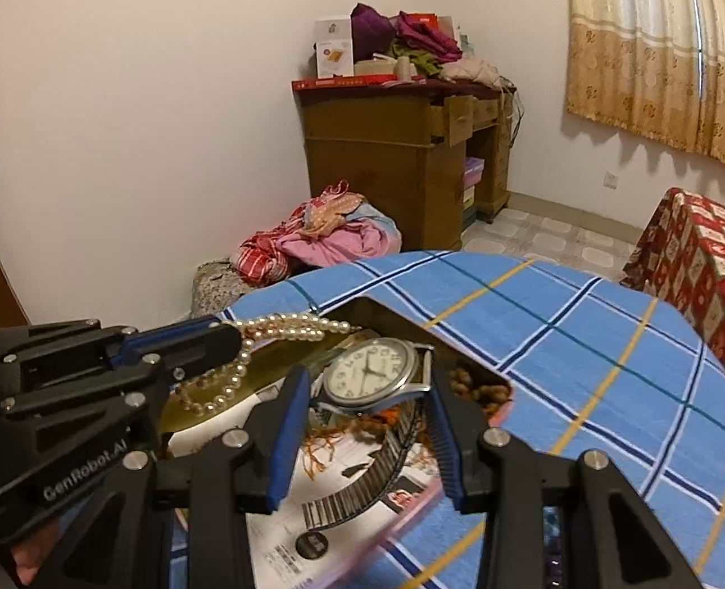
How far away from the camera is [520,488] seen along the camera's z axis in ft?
0.190

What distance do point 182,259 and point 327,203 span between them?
547 millimetres

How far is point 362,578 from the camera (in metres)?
0.140

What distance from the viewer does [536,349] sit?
26.7cm

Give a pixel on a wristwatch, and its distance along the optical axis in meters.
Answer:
[373,368], 0.114 meters

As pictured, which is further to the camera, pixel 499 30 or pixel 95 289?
pixel 499 30

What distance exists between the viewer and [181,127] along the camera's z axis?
35.27 inches

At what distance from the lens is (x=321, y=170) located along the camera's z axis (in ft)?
4.445

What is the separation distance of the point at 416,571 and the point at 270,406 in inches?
5.49

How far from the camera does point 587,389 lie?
22.4 cm

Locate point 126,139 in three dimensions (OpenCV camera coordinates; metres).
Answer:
(-0.698, -0.453, 0.764)

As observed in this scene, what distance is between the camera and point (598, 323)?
0.915 ft

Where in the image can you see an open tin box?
(390, 520)

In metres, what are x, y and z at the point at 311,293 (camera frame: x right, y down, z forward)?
(-0.052, -0.001, 0.348)

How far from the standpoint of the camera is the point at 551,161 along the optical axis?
175.0 cm

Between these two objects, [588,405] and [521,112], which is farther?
[521,112]

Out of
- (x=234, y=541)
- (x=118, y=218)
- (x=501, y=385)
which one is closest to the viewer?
(x=234, y=541)

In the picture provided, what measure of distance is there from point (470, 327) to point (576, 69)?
6.301 ft

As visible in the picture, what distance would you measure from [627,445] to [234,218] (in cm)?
127.8
